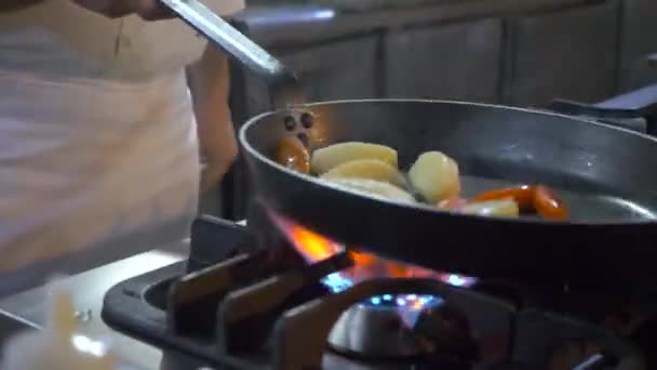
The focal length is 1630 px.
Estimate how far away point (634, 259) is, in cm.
84.9
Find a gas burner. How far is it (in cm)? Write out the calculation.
Pixel: (380, 327)
Opposite edges: (330, 345), (442, 301)
Size in the image = √((442 - 330)² + (345 - 301)²) = 120 px
Physical size ≈ 6.5 cm
Distance = focal length × physical size / size in the image = 1630 × 6.5 / 120 = 88.3 cm
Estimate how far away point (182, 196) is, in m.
1.33
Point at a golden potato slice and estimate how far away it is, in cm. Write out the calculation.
Pixel: (373, 188)
Opposite edges: (326, 180), (414, 198)
Size in the image = √((414 - 326)² + (198 - 180)²) = 90 px
Physical size ≈ 5.4 cm
Distance = focal length × physical size / size in the image = 1630 × 5.4 / 90 = 97.8 cm
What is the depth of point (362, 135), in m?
1.11
